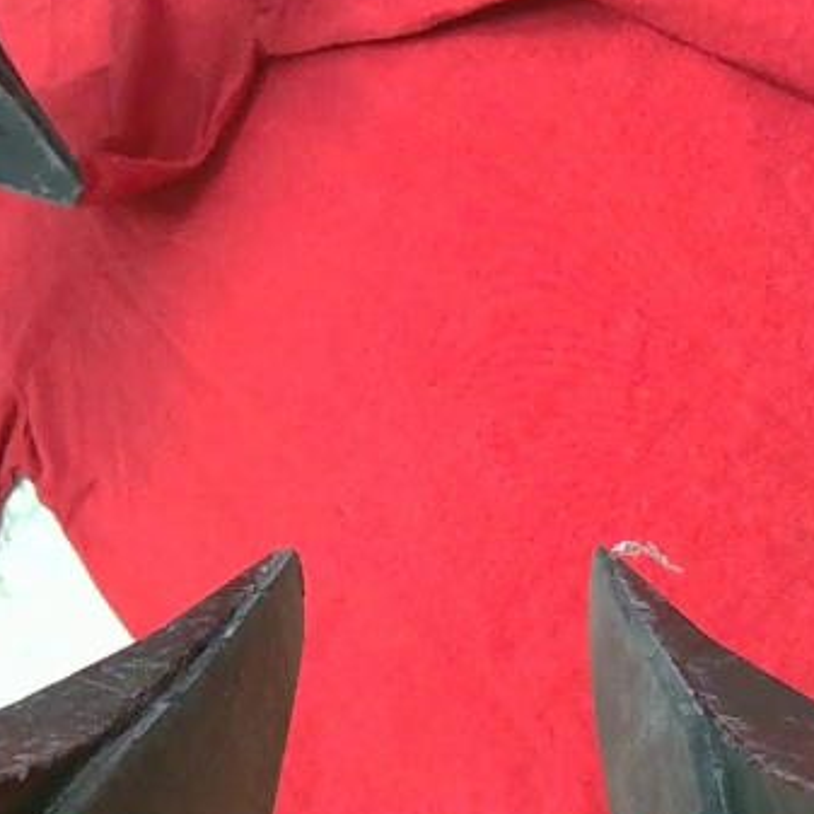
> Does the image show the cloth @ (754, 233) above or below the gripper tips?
Above.
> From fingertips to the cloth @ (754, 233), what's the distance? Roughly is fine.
18 centimetres.
